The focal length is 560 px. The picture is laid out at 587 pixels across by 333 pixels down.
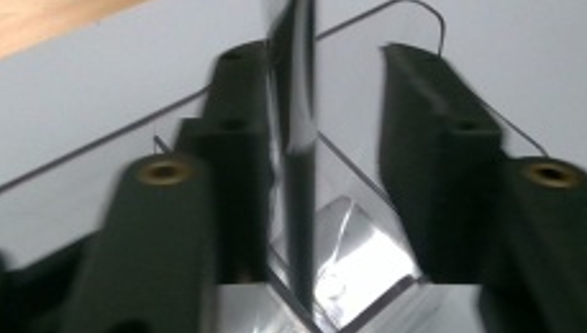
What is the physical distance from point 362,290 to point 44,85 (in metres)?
0.17

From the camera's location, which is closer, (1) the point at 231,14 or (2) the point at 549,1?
(1) the point at 231,14

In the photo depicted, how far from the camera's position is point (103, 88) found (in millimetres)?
259

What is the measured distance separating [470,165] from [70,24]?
0.929 feet

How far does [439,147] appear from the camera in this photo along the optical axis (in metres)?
0.09

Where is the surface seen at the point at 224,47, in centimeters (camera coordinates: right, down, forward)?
(-3.6, -6.2, 28.6)

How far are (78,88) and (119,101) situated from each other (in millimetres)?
21

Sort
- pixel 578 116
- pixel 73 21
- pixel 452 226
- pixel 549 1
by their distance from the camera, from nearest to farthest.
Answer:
pixel 452 226, pixel 578 116, pixel 73 21, pixel 549 1

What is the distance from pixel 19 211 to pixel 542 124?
0.25 metres

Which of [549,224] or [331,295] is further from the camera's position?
[331,295]

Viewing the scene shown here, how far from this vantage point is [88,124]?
245 mm

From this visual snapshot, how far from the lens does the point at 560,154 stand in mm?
267

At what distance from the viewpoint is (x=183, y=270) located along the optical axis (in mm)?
62

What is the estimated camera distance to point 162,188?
7.6 cm

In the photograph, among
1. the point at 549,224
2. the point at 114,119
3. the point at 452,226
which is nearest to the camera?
the point at 549,224

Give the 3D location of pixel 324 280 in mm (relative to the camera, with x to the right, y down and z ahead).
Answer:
(12, 43, 211)

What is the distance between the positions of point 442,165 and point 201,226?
40 millimetres

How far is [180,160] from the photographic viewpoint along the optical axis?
0.264 ft

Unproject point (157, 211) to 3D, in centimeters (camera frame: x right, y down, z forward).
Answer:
(-1.7, 0.6, 7.1)

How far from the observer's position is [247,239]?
88mm

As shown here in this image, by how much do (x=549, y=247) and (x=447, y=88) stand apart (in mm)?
40

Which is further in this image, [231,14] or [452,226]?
[231,14]

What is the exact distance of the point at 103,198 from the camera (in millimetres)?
117
